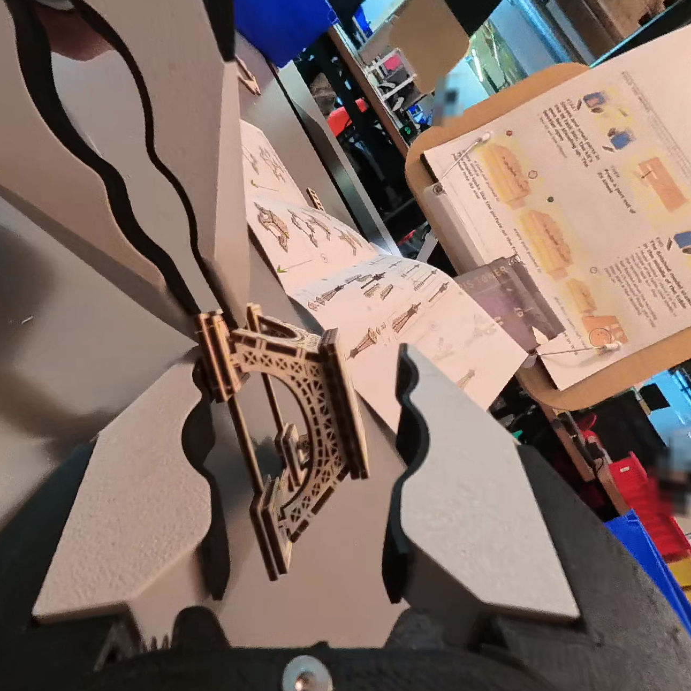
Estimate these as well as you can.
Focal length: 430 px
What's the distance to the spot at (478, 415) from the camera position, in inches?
4.0 inches.
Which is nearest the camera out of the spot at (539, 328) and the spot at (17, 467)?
The spot at (17, 467).
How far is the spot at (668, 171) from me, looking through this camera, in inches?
19.8 inches.
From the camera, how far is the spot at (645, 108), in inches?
20.4 inches.
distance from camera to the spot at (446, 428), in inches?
3.8 inches.
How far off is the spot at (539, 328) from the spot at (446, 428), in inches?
14.6 inches.
